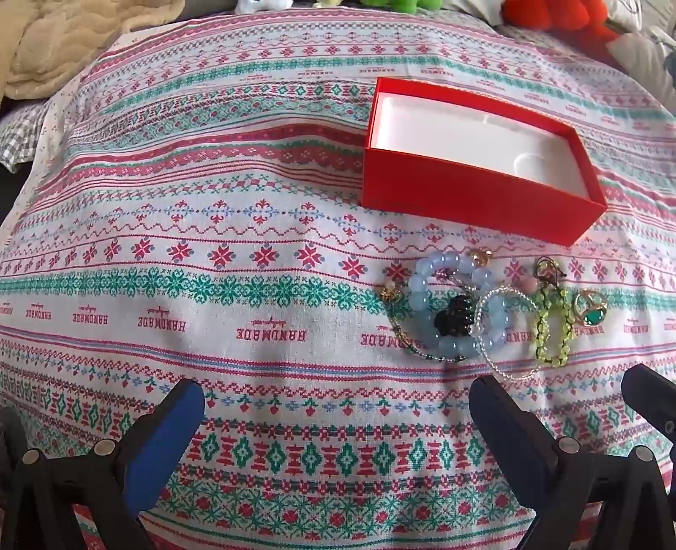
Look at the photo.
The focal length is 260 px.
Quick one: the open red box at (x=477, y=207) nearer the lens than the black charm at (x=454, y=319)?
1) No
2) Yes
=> 1
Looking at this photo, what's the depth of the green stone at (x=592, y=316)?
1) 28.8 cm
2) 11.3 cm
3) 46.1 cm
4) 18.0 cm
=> 4
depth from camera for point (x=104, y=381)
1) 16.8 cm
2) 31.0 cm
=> 1
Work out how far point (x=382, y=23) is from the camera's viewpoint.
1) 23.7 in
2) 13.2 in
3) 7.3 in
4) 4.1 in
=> 2
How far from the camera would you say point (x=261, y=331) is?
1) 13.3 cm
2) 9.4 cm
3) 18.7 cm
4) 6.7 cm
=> 3
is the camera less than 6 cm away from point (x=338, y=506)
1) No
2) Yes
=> 1
